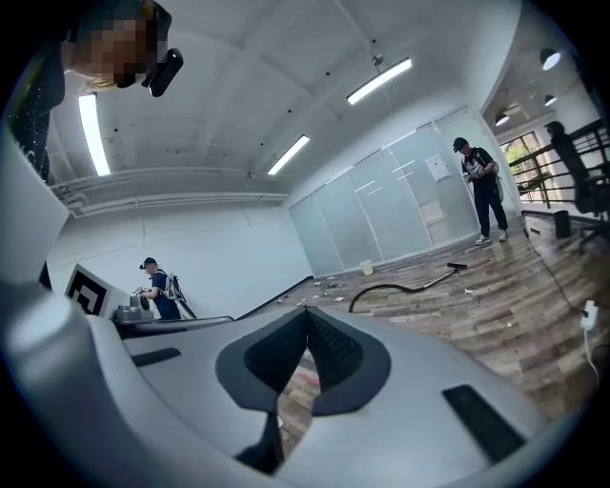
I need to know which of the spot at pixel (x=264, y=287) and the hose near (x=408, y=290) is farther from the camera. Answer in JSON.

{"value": "spot at pixel (x=264, y=287)"}

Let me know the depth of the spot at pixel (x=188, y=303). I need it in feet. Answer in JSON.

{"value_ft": 7.2}

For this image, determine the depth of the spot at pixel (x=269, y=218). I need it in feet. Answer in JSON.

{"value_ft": 13.8}

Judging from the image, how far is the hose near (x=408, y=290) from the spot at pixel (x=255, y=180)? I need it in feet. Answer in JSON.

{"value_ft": 14.7}

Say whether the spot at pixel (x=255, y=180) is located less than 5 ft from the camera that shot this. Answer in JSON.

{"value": false}

